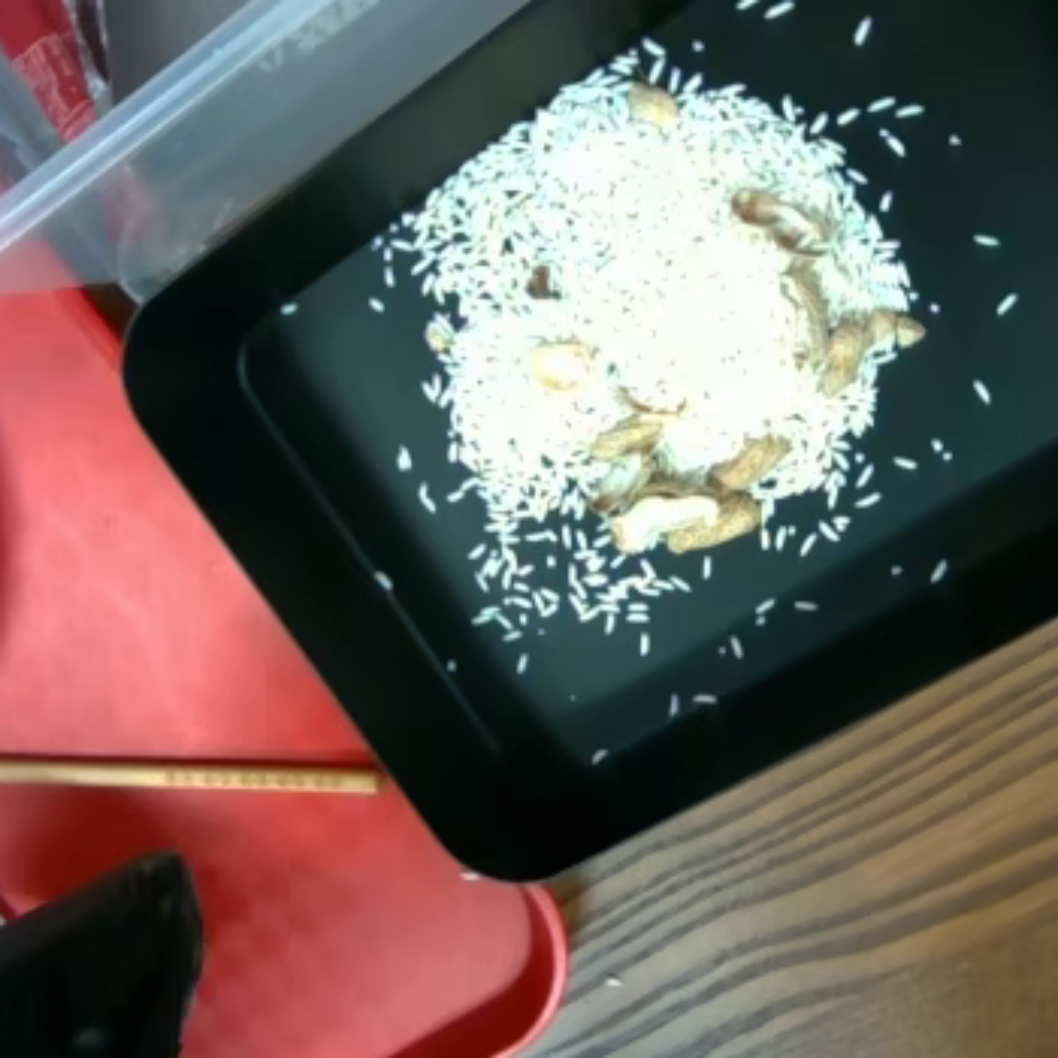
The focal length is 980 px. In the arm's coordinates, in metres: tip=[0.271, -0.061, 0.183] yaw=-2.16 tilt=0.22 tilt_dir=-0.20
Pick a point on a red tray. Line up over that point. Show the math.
Red tray: pixel (116, 651)
Spot straight below the gripper: (727, 517)
Gap right in the picture ≈ -0.196 m
Gap up in the picture ≈ -0.050 m
Picture right, in the arm's axes = (cos(yaw), sin(yaw)) = (cos(-2.16), sin(-2.16)) = (-0.556, -0.831)
Picture up, in the arm's axes = (-sin(yaw), cos(yaw)) = (0.831, -0.556)
Move = gap right × picture right + gap up × picture up = -0.196 × (-0.556, -0.831) + (-0.050) × (0.831, -0.556) = (0.067, 0.191) m
New position = tip + move = (0.271, -0.061) + (0.067, 0.191) = (0.338, 0.130) m
Length of the move = √(0.067² + 0.191²) = 0.202 m
Lined up already (within 0.02 m)? 0.202 ≥ 0.02, so no
